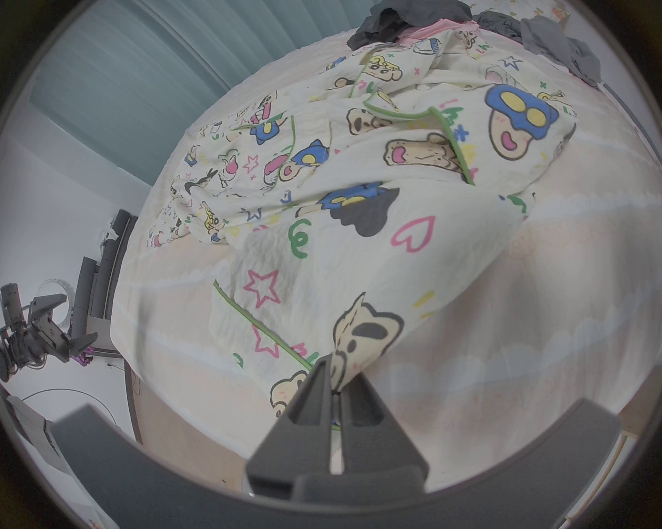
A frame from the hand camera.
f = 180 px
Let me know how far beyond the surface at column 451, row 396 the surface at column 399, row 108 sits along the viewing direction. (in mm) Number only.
42
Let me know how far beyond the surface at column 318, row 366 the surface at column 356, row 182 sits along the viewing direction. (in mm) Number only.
28
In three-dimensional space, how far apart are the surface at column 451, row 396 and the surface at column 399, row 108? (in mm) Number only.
187
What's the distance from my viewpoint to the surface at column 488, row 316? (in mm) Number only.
66
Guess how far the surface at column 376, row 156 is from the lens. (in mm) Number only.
96
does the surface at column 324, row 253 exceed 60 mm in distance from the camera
yes
